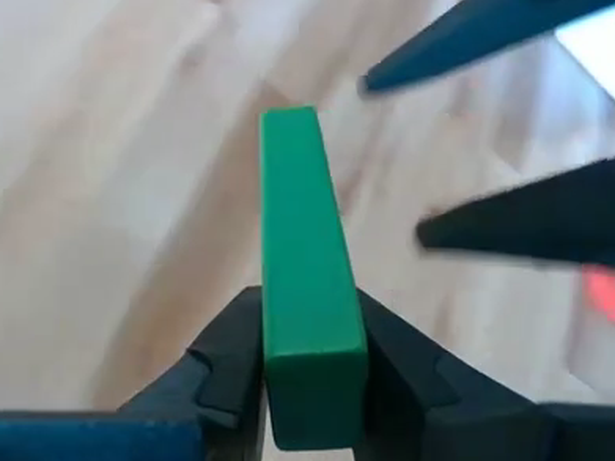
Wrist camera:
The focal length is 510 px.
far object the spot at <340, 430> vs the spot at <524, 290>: the spot at <524, 290>
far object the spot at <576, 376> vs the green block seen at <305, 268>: the spot at <576, 376>
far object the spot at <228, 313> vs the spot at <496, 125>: the spot at <496, 125>
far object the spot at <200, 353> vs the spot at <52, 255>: the spot at <52, 255>
